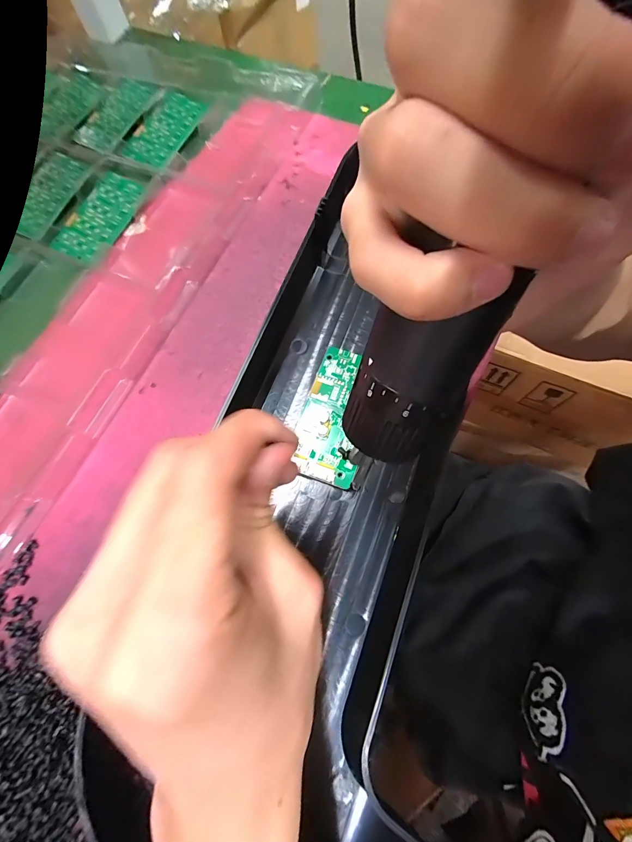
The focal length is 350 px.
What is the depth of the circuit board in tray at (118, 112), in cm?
37.1
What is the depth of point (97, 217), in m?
0.318
